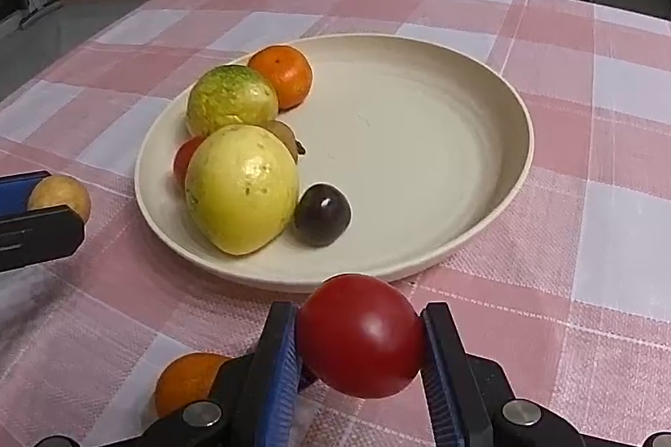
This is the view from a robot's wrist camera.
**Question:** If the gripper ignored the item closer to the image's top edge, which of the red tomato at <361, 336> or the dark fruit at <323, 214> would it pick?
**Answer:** The red tomato

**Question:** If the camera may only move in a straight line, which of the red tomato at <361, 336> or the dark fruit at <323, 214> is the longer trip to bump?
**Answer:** The dark fruit

